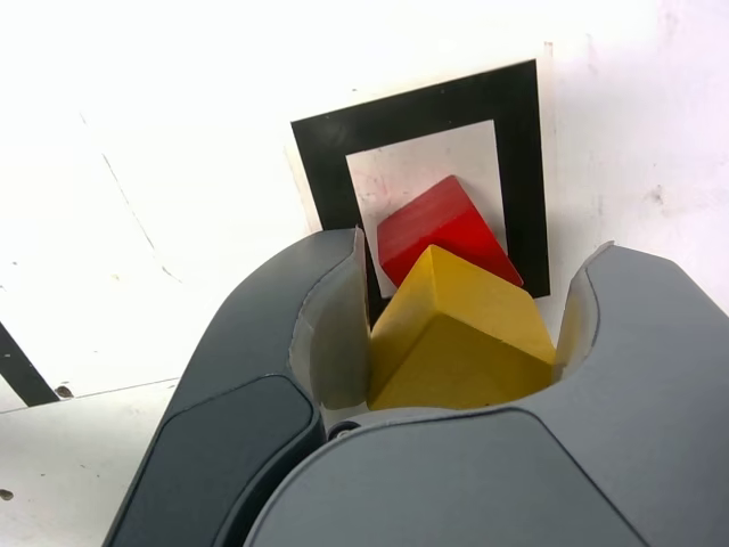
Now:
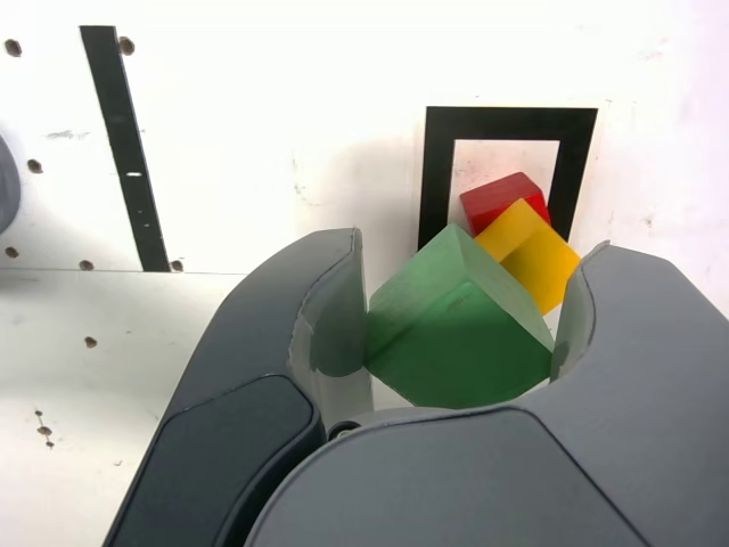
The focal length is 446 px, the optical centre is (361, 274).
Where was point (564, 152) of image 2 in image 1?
[504, 133]
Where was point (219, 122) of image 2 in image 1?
[37, 213]
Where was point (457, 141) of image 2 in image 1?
[349, 158]
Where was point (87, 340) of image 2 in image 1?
[2, 493]
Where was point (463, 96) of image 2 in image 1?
[335, 95]
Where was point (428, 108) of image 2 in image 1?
[294, 124]
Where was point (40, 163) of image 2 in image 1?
out of view
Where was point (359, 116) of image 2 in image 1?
[207, 160]
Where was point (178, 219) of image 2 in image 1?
[41, 339]
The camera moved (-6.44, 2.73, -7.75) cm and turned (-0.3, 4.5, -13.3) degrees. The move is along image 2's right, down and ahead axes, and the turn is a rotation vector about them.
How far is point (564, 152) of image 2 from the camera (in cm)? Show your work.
In image 1: (504, 133)
Lens distortion: small
With the camera's turn undone = (504, 133) rotated by (0.3, -4.5, 13.3) degrees = (495, 166)
Disparity in x = 495 - 564 = -69 px
Pixels from centre = 495 - 361 = 134 px
Depth = (focal length × move right - pixels from centre × move ahead) / disparity = (446 × (-6.44) - 134 × (-7.75)) / (-69) = (-2872.24 - (-1038.5)) / (-69) = -1833.74 / (-69) = 26.6 cm
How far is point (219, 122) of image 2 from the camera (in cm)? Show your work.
In image 1: (37, 213)
Lens distortion: small
With the camera's turn undone = (37, 213) rotated by (0.3, -4.5, 13.3) degrees = (5, 125)
Disparity in x = 5 - 219 = -214 px
Pixels from centre = 5 - 361 = -356 px
Depth = (focal length × move right - pixels from centre × move ahead) / disparity = (446 × (-6.44) - (-356) × (-7.75)) / (-214) = (-2872.24 - 2759) / (-214) = -5631.24 / (-214) = 26.3 cm
